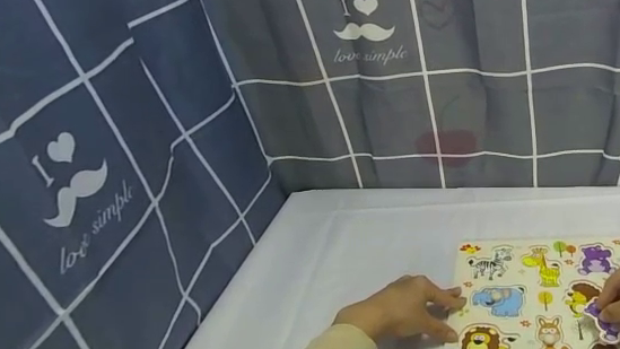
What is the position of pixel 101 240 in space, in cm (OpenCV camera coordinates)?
(-18.0, 6.3, 55.7)

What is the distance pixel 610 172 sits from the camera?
739mm

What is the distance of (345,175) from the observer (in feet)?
3.066

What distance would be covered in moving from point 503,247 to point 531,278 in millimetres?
72

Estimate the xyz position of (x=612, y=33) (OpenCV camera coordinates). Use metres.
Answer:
(0.385, -0.202, 0.592)

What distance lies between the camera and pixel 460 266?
2.321ft

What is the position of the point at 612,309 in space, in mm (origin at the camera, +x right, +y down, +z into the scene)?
(320, 167, 518)

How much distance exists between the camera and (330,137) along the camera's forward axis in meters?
0.881

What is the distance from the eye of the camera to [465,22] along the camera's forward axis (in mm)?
665

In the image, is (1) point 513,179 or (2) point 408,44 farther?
(1) point 513,179

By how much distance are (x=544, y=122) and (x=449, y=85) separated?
157mm

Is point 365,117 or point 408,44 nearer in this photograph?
point 408,44

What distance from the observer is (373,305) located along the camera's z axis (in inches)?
22.02

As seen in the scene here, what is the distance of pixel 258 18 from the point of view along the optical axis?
2.535 feet

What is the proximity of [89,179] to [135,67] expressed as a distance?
0.564ft

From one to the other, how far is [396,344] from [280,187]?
0.420 meters

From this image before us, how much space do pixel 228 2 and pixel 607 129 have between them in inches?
23.07

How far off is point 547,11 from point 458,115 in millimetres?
227

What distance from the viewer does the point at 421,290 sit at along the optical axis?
598 millimetres

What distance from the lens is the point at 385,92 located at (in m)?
0.783
